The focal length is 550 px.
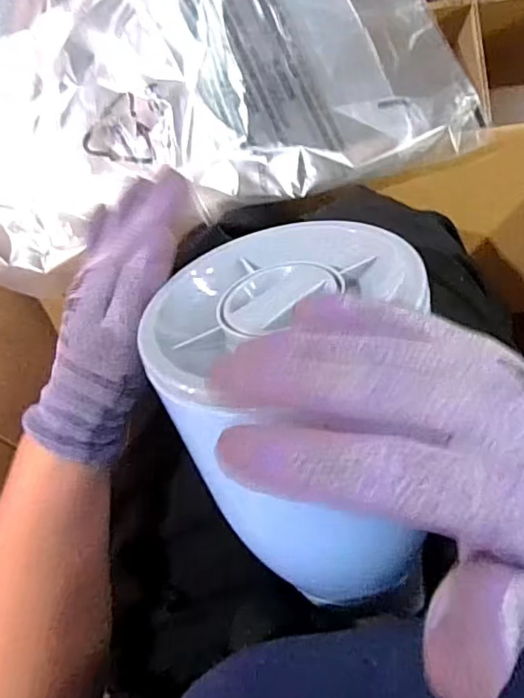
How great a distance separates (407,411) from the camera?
181 millimetres

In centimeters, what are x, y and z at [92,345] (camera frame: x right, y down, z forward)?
(-9.1, -0.5, 31.0)

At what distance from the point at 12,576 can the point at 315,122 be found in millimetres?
384

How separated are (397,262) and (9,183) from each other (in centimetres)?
38.2

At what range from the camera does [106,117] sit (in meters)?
0.45

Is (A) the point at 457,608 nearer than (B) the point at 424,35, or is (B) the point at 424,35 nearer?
(A) the point at 457,608

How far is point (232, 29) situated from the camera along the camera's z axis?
0.46m

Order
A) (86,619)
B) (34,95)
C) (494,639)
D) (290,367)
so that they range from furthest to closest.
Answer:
1. (34,95)
2. (86,619)
3. (290,367)
4. (494,639)

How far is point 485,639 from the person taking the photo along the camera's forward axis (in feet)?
0.48

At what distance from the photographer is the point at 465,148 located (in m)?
0.43

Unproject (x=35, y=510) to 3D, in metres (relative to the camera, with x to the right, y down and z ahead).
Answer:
(-0.124, 0.085, 0.333)

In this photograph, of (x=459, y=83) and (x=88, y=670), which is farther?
(x=459, y=83)

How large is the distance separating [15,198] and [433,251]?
36.7cm

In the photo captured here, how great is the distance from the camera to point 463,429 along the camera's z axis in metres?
0.17

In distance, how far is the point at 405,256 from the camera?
0.27 meters

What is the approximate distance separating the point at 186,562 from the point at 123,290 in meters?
0.20

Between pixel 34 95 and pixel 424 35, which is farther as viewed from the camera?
pixel 34 95

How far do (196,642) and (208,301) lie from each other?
23.9 cm

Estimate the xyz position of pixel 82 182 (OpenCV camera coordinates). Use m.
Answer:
(-0.157, -0.149, 0.478)

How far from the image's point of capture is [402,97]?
43.8 centimetres

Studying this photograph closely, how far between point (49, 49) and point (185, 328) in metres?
0.35

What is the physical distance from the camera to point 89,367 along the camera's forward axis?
31.4cm

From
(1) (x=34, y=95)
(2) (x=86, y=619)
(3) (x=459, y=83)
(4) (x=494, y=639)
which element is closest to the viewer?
(4) (x=494, y=639)
